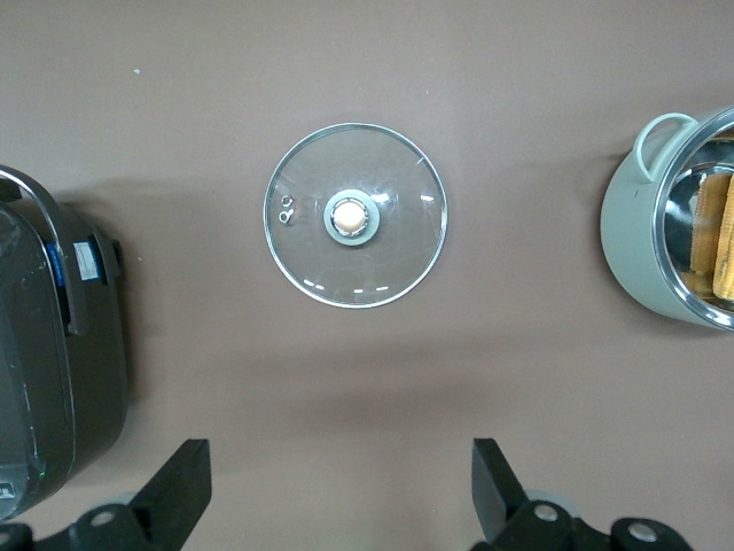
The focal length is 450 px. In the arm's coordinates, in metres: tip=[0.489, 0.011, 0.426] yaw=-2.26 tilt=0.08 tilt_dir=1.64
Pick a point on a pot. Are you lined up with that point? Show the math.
Pot: pixel (635, 251)
Where the gripper would land: (381, 281)
Gap right in the picture ≈ 0.284 m
Gap up in the picture ≈ 0.042 m
Picture right, in the arm's axes = (cos(yaw), sin(yaw)) = (cos(-2.26), sin(-2.26)) = (-0.636, -0.772)
Picture up, in the arm's axes = (-sin(yaw), cos(yaw)) = (0.772, -0.636)
Move = gap right × picture right + gap up × picture up = 0.284 × (-0.636, -0.772) + 0.042 × (0.772, -0.636) = (-0.148, -0.246) m
New position = tip + move = (0.489, 0.011) + (-0.148, -0.246) = (0.341, -0.235) m
Distance to move = √((-0.148)² + (-0.246)²) = 0.287 m
Lined up (within 0.02 m)? 0.287 ≥ 0.02, so no
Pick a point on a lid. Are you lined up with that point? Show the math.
Lid: pixel (354, 215)
Where the gripper would land: (381, 281)
Gap right in the picture ≈ -0.028 m
Gap up in the picture ≈ 0.087 m
Picture right, in the arm's axes = (cos(yaw), sin(yaw)) = (cos(-2.26), sin(-2.26)) = (-0.636, -0.772)
Picture up, in the arm's axes = (-sin(yaw), cos(yaw)) = (0.772, -0.636)
Move = gap right × picture right + gap up × picture up = -0.028 × (-0.636, -0.772) + 0.087 × (0.772, -0.636) = (0.085, -0.034) m
New position = tip + move = (0.489, 0.011) + (0.085, -0.034) = (0.574, -0.023) m
Distance to move = √(0.085² + (-0.034)²) = 0.092 m
Lined up (within 0.02 m)? 0.092 ≥ 0.02, so no
